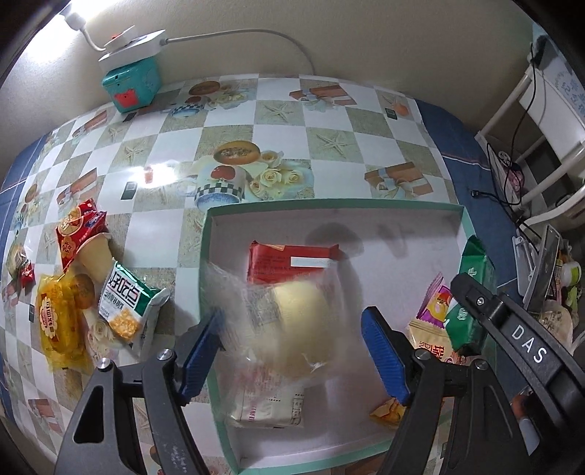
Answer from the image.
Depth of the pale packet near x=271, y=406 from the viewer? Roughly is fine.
14 cm

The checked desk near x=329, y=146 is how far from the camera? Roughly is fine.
25 cm

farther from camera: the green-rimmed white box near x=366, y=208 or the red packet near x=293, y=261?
the green-rimmed white box

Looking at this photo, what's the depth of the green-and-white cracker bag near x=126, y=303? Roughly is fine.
15 cm

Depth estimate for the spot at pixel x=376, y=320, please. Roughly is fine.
9 cm

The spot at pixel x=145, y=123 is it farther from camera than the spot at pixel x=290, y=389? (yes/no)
yes

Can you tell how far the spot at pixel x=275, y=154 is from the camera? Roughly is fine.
24 cm

